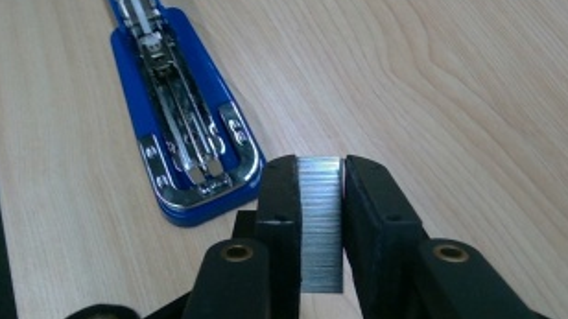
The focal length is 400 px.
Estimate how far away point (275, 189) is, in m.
0.088
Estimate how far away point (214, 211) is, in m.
0.192
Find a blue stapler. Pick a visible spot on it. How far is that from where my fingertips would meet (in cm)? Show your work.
Where the fingertips would meet: at (318, 194), depth ≈ 11.2 cm
Blue stapler: at (201, 155), depth ≈ 19.3 cm
Ahead = object depth - fingertip depth = 19.3 - 11.2 = 8.1 cm
Right of the fingertips ≈ -4.9 cm
Down from the fingertips ≈ -1.3 cm
Distance = √(ahead² + right² + down²) = √(8.1² + (-4.9)² + (-1.3)²) = 9.6 cm
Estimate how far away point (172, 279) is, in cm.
18.7
